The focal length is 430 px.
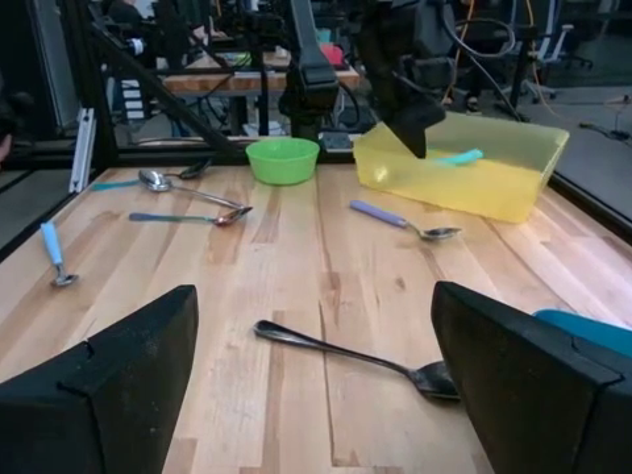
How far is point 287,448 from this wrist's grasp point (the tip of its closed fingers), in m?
0.207

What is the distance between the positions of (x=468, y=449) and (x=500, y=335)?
235 mm

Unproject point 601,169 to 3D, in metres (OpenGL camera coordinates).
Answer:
(2.010, 0.481, -3.167)

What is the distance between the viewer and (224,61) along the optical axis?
1.931m

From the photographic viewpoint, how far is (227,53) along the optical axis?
207.3cm

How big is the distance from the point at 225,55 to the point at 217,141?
1535 mm

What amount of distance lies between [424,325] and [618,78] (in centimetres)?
519.8

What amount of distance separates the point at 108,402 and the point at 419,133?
54.3 cm

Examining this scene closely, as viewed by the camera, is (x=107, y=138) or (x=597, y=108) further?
(x=597, y=108)

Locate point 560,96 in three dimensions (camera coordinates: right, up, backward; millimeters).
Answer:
(2476, 1430, -4524)

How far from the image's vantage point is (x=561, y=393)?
7.3cm

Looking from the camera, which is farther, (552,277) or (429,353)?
(552,277)

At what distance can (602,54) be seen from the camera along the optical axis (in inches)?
170.89

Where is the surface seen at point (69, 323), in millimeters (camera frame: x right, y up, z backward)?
(-231, -81, -384)

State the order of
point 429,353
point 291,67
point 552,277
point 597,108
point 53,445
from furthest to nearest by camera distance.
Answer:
point 597,108 > point 291,67 > point 552,277 > point 429,353 > point 53,445

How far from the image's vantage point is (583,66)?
442.5cm

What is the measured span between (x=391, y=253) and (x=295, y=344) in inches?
7.24

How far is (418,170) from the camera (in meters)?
0.598

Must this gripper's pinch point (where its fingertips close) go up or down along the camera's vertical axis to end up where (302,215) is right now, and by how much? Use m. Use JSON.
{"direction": "up", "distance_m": 0.048}

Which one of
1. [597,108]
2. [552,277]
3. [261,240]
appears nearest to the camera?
[552,277]

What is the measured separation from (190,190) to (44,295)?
0.282 metres

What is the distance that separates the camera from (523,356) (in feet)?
0.269

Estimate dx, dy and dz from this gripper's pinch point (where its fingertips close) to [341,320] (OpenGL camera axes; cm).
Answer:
(2.0, -5.7, -28.1)

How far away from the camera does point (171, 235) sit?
529 millimetres

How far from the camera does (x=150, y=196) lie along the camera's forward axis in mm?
632

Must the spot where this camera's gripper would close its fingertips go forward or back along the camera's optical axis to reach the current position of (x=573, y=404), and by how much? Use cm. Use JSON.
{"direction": "back", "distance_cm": 3.9}

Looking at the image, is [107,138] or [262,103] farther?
[262,103]
